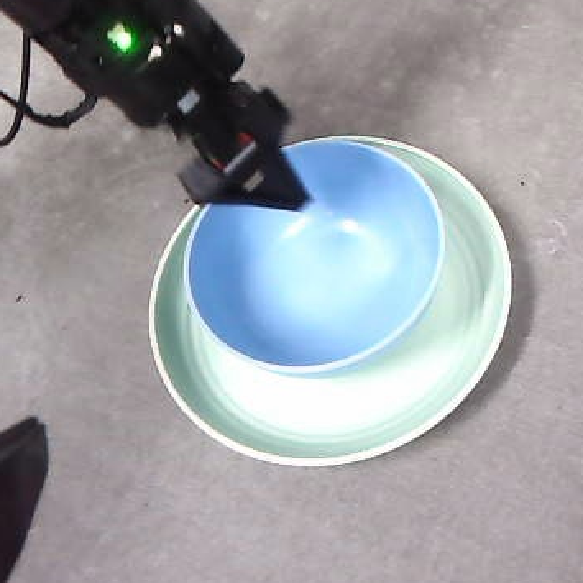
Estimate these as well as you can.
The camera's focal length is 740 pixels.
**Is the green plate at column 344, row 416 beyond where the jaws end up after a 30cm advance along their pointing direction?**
no

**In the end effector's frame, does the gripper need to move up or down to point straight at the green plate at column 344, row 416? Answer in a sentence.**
The gripper should go down.

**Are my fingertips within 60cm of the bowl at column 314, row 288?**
yes

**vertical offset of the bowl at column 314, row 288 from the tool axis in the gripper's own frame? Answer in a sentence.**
Move the gripper 9.6cm down.

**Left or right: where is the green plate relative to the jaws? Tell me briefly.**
Looks like right.

